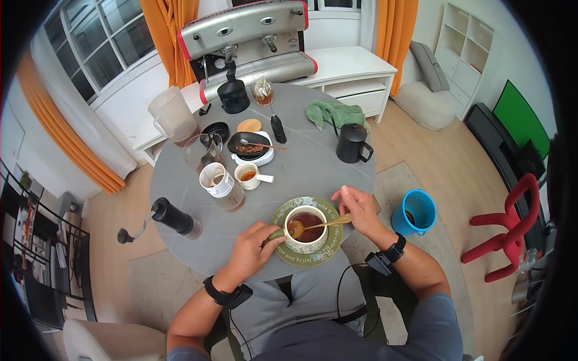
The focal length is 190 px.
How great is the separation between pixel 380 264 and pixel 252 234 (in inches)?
11.47

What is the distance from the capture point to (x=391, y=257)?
1.057 ft

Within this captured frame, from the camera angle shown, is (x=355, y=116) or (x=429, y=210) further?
(x=429, y=210)

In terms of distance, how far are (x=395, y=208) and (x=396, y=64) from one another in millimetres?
1261

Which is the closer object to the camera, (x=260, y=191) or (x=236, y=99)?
(x=260, y=191)

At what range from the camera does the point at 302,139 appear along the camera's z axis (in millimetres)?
565

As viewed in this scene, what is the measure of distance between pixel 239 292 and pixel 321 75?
1.058m

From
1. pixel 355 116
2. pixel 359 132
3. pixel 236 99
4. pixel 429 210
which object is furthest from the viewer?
pixel 429 210

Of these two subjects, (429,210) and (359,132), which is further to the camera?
(429,210)

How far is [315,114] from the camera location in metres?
0.576

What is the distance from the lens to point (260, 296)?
48.4 centimetres

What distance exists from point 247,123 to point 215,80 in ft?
1.349

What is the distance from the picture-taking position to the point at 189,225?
40.7cm

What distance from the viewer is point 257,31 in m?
0.648

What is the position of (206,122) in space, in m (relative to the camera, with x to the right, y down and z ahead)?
(-0.305, -0.246, 0.711)

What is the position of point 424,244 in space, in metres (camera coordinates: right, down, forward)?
(0.904, 0.399, 0.833)

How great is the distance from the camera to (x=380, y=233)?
33.3 centimetres

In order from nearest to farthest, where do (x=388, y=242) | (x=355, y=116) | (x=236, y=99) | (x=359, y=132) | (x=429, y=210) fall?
(x=388, y=242) → (x=359, y=132) → (x=355, y=116) → (x=236, y=99) → (x=429, y=210)

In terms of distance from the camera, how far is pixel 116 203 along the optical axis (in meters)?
1.240

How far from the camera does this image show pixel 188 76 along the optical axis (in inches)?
39.82

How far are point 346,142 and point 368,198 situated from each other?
0.181m

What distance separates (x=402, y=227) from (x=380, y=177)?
38.9 centimetres

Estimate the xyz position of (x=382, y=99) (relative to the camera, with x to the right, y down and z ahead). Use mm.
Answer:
(799, -623, 1169)
